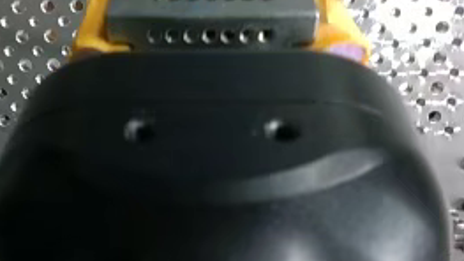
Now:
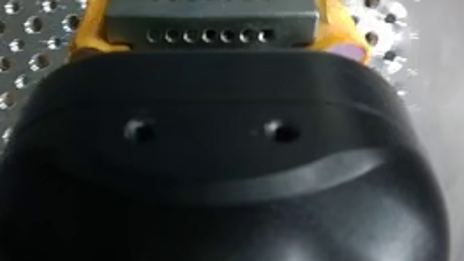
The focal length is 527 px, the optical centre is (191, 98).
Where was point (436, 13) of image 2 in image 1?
out of view
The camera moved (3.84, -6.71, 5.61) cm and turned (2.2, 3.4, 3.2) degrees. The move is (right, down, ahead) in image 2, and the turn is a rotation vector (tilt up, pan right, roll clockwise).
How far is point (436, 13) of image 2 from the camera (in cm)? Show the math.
Same point in image 1: out of view, so can't triangulate
Estimated depth ~ 28.5 cm
